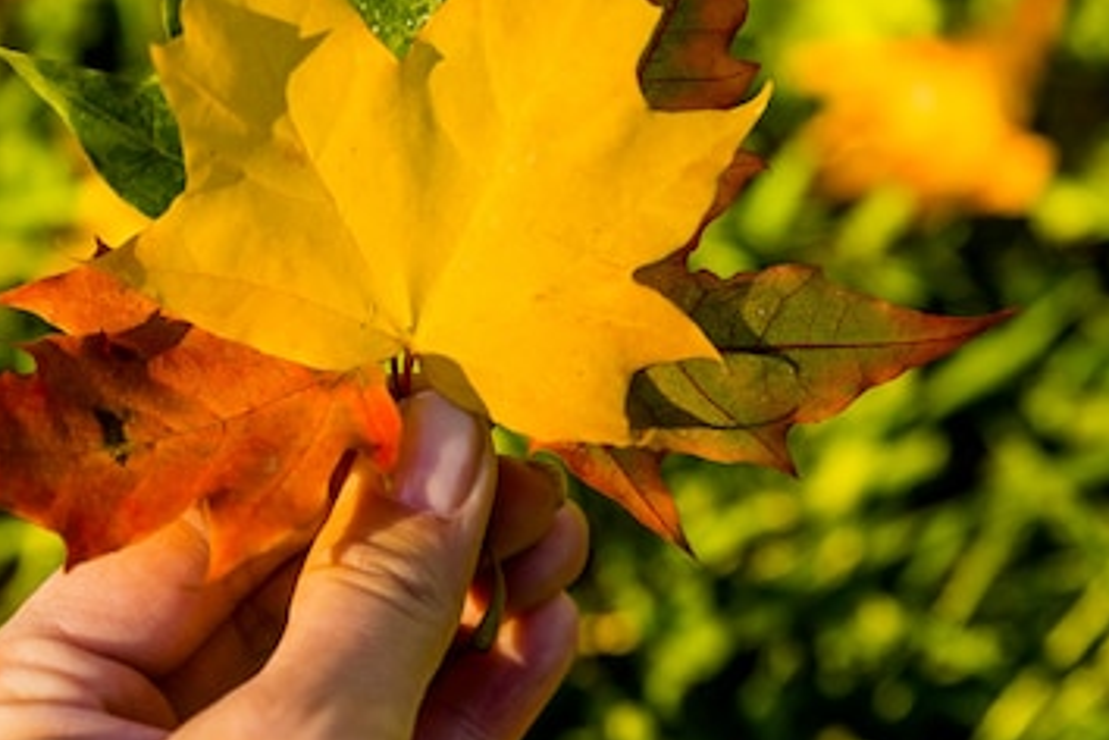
What distance is the yellow maple leaf at (430,174) from the camera at?
A: 465 mm
B: 154 mm
C: 267 mm
A: 465 mm

How much distance separates the camera from the spot at (346,327)?
A: 291 mm
B: 759 mm
C: 470 mm
C: 470 mm

Give me the range from the camera to the bunch of maple leaves at (405,186).
A: 779 mm
B: 465 mm
C: 1304 mm
B: 465 mm

Calculate the distance from the orange maple leaf at (148,431) to the bunch of maple leaves at (405,186).
A: 55 mm
B: 12 mm
C: 118 mm
D: 26 mm
A: 55 mm

How far off is the orange maple leaf at (148,431) from whoever took this picture?
A: 257 mm
B: 1551 mm
C: 468 mm
D: 852 mm
C: 468 mm

how far is the spot at (7,415) from the yellow maple leaf at (430,174) in real life
A: 48 mm
B: 75 mm
B: 75 mm

Is the separation between the spot at (465,67) and the camera under 300 mm?
A: No
B: Yes
A: No

